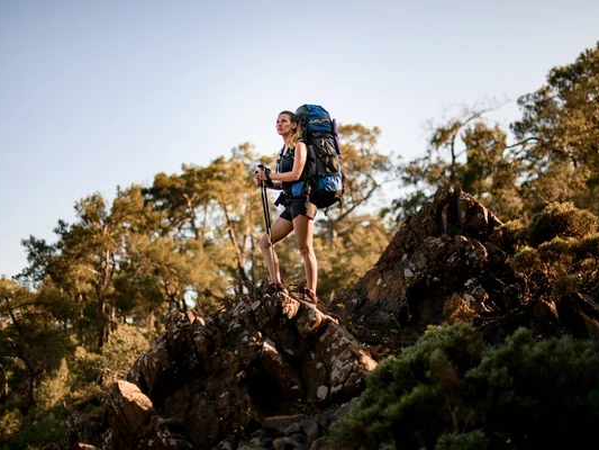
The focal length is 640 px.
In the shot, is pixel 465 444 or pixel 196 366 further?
pixel 196 366

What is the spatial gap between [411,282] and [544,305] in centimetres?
197

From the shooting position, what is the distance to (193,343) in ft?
29.3

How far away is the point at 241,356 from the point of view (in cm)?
849

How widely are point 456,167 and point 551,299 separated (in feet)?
65.9

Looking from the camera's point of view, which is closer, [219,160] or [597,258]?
[597,258]

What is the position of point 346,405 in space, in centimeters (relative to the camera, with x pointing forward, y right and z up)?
(743, 55, -210)

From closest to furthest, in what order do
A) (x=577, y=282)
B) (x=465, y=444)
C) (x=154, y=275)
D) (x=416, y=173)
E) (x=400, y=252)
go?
(x=465, y=444), (x=577, y=282), (x=400, y=252), (x=416, y=173), (x=154, y=275)

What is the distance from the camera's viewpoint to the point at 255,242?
40.3m

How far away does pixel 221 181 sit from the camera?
130ft

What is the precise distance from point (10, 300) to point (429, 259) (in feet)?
97.0

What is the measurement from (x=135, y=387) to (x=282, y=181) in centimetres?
341

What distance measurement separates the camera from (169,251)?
35.3 meters

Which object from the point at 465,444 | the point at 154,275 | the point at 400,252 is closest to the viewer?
the point at 465,444

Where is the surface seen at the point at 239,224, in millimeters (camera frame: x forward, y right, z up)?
(39997, -3745, 36)

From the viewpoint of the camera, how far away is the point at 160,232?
134 feet

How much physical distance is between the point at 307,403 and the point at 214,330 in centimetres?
188

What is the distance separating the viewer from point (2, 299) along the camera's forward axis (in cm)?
3344

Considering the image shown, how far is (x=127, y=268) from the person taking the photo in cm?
3634

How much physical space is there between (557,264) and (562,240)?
1.22 feet

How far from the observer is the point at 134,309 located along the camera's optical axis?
37875mm

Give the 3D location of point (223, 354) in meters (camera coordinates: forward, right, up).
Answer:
(8.65, -1.04, -1.76)

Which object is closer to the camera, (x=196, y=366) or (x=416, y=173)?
(x=196, y=366)
